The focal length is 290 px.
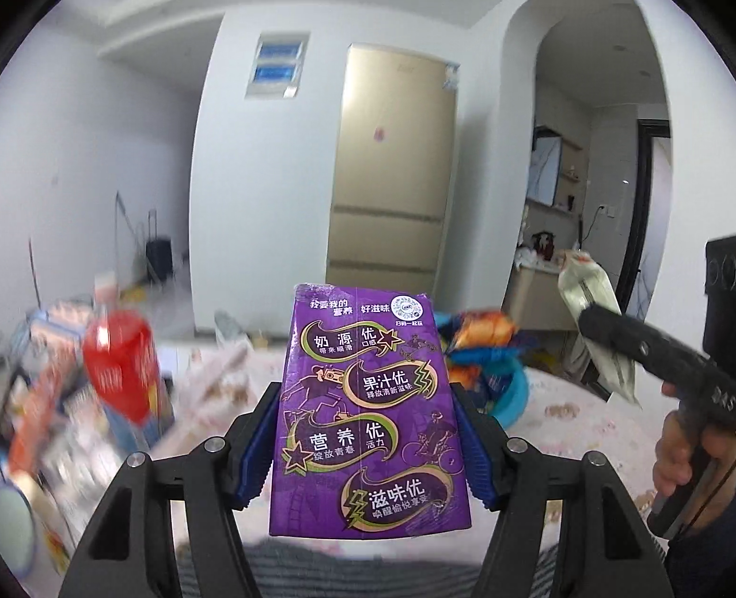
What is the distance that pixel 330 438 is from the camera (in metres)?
0.084

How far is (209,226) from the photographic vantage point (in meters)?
1.661

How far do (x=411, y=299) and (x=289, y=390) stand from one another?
2.58 inches

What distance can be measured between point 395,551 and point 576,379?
2401 millimetres

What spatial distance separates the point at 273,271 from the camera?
72.14 inches

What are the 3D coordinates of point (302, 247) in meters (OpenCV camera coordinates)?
(-0.415, -0.330, 1.806)

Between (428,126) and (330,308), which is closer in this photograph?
(330,308)

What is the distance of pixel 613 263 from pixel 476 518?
7.422ft

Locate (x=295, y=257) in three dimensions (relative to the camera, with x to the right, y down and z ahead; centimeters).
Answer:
(-46.2, -27.0, 182.3)

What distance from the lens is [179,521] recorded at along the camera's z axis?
0.185m

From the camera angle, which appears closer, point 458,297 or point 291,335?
point 291,335

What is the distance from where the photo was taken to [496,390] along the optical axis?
0.377m

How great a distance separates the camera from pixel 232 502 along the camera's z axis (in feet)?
0.187

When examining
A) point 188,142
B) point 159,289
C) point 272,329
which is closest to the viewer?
point 272,329

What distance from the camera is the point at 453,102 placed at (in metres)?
1.111

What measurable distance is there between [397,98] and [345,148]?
1.131 feet

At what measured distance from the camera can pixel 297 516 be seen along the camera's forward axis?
0.065 metres

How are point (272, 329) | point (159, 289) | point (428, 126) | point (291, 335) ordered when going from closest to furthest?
point (291, 335)
point (428, 126)
point (272, 329)
point (159, 289)

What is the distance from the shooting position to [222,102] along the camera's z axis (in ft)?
4.506

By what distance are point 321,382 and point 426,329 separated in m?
0.048

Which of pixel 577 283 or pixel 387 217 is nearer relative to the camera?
pixel 577 283

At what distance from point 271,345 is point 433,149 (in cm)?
157.2

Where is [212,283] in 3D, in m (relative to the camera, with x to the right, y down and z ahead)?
(-1.064, -0.113, 1.796)
